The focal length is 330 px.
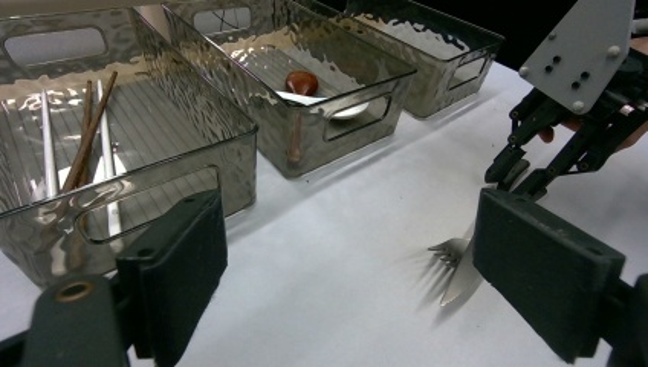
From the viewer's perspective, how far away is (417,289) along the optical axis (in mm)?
241

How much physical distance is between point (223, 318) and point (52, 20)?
33.1 cm

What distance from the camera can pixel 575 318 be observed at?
0.066 m

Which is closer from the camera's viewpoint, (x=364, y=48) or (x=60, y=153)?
(x=60, y=153)

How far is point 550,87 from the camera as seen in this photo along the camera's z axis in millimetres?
220

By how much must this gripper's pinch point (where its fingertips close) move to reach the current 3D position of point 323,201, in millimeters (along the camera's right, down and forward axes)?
(-10, 8, 178)

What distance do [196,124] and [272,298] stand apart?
0.631 ft

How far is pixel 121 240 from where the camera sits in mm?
207

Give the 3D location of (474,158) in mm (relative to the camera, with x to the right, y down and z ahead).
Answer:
(166, -28, 365)

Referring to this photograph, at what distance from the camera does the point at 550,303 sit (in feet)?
0.232

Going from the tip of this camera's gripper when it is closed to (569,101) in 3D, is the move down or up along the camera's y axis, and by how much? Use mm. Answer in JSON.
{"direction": "up", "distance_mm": 60}

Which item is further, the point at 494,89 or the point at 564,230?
the point at 494,89

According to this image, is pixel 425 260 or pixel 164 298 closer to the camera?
pixel 164 298

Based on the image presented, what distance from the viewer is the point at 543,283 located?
0.073 m

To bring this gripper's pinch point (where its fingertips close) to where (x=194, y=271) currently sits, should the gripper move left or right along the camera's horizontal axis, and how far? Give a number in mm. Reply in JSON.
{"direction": "left", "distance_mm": 39}

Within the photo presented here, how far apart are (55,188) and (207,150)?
5.80 inches

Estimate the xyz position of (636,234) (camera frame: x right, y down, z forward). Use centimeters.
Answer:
(29.7, 4.8, 31.2)

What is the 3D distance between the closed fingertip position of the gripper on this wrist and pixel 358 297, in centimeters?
13.9

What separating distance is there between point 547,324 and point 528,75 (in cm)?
21.3

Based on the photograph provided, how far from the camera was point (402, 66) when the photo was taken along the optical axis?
0.333 m

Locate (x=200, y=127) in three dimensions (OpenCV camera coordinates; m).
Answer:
(-0.117, -0.054, 0.316)

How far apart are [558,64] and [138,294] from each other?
26.2cm

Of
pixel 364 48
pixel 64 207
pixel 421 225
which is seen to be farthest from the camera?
pixel 364 48

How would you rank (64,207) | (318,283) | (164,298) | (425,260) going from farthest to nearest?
1. (425,260)
2. (318,283)
3. (64,207)
4. (164,298)

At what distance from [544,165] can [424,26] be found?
0.277 m

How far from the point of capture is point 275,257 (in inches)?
9.65

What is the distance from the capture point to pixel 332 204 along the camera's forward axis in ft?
0.952
